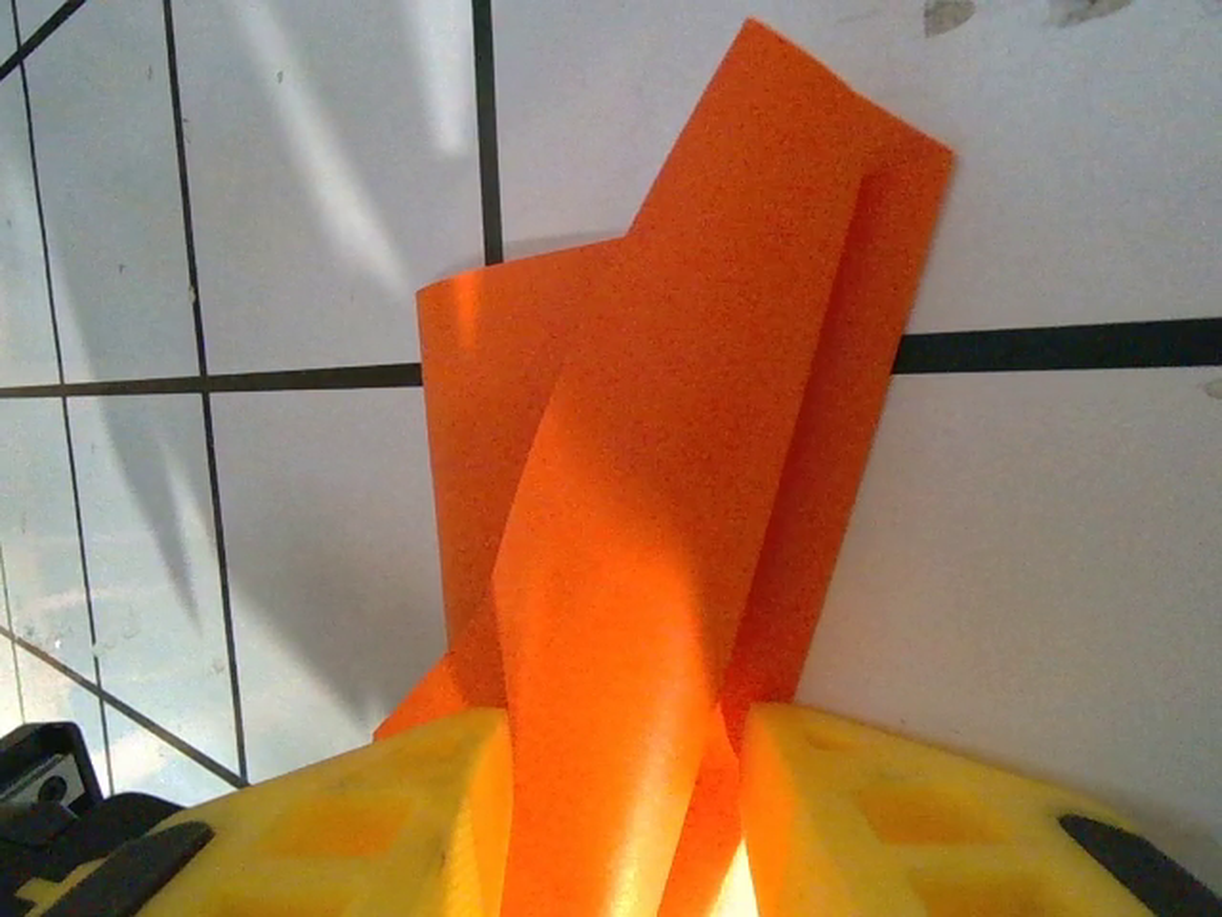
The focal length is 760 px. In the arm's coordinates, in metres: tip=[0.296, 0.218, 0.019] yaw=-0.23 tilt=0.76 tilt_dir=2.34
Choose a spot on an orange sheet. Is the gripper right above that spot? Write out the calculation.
Orange sheet: pixel (655, 400)
Spot straight below the gripper: (627, 745)
Error right in the image ≈ 0.010 m
Error up in the image ≈ 0.042 m
Image right, in the arm's axes = (cos(yaw), sin(yaw)) = (cos(-0.23), sin(-0.23)) = (0.974, -0.228)
Image up, in the arm's axes = (-sin(yaw), cos(yaw)) = (0.228, 0.974)
Move = error right * image right + error up * image up = 0.010 * (0.974, -0.228) + 0.042 * (0.228, 0.974) = (0.019, 0.039) m
New position = tip + move = (0.296, 0.218) + (0.019, 0.039) = (0.315, 0.257) m
Distance to move = sqrt(0.019^2 + 0.039^2) = 0.043 m
Lined up (within 0.02 m)? 0.043 >= 0.02, so no
